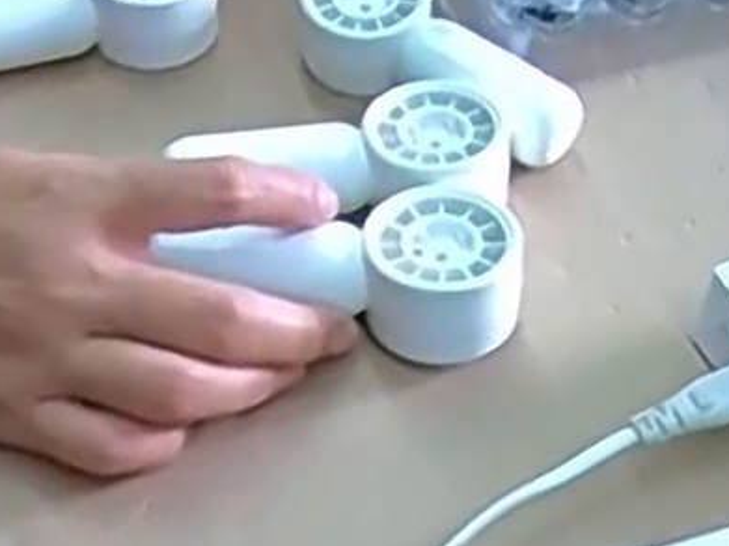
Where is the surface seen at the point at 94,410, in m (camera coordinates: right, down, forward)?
(-0.073, 0.037, 0.369)

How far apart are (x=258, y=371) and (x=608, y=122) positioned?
7.08 inches

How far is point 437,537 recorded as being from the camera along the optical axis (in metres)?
0.360

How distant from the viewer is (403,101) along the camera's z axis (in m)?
0.445

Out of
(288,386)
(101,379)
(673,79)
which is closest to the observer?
(101,379)

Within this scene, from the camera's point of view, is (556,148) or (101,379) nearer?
(101,379)

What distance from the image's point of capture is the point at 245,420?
15.54 inches

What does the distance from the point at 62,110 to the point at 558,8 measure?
0.183m

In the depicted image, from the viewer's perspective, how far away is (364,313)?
0.413 meters

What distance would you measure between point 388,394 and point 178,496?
0.068 m

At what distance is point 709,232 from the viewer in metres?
0.452

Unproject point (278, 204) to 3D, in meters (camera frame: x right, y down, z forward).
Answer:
(-0.024, -0.020, 0.386)

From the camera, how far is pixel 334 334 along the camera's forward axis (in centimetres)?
39.7

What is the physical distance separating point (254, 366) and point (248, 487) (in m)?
0.035

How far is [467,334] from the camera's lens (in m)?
0.397

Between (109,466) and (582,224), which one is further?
(582,224)

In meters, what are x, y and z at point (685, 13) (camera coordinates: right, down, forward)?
(0.120, -0.097, 0.499)

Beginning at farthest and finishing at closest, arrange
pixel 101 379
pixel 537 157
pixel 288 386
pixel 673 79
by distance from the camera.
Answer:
1. pixel 673 79
2. pixel 537 157
3. pixel 288 386
4. pixel 101 379

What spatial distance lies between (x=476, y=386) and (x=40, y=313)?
0.127 meters

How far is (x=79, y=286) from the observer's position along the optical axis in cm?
36.5

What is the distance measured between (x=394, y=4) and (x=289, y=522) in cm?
19.9

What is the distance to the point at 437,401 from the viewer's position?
15.69 inches

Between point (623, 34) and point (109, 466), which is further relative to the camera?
point (623, 34)
